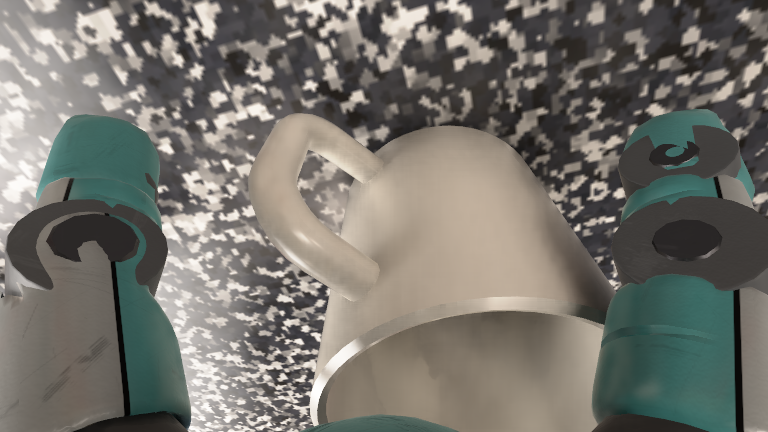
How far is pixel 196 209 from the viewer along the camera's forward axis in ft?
0.575

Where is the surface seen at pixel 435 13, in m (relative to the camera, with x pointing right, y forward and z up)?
(0.017, 0.130, 0.067)

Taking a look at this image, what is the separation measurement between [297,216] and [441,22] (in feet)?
0.295

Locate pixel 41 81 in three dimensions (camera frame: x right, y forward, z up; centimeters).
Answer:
(-12.5, 14.3, 4.9)

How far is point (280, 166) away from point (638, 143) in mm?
83

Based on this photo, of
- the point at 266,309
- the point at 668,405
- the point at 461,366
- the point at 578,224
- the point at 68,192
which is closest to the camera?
the point at 668,405

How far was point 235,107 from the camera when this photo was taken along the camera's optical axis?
14.8 centimetres

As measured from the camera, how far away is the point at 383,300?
84 mm

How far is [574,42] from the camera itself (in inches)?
5.32

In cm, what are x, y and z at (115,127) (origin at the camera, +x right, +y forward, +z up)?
(-6.3, 9.2, 2.1)

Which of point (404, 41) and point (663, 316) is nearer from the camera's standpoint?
point (663, 316)

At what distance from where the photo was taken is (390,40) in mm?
135

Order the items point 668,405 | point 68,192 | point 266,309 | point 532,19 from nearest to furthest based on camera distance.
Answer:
point 668,405
point 68,192
point 532,19
point 266,309

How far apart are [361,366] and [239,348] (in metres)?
0.128

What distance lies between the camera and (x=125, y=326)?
0.060 meters

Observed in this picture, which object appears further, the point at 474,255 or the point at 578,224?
the point at 578,224

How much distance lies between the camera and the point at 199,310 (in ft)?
0.700

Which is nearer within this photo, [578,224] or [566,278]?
[566,278]

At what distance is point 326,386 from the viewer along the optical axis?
0.090 m

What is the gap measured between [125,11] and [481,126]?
0.130 m

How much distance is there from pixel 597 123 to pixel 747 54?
5.1cm

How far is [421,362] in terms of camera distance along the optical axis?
153mm

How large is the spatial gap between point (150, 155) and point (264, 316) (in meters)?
0.139
